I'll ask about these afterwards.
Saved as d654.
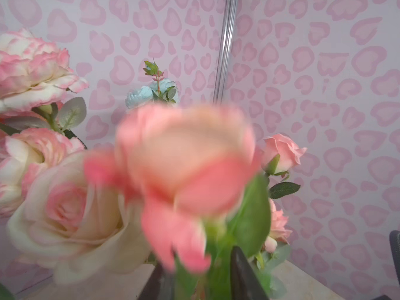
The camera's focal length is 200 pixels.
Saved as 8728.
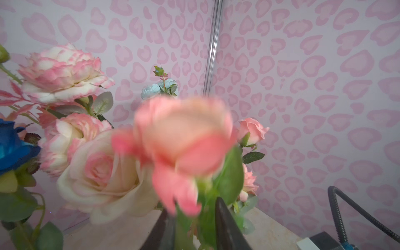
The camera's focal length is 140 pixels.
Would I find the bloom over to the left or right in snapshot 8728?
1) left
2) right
1
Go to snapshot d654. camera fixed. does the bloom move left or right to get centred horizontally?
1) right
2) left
1
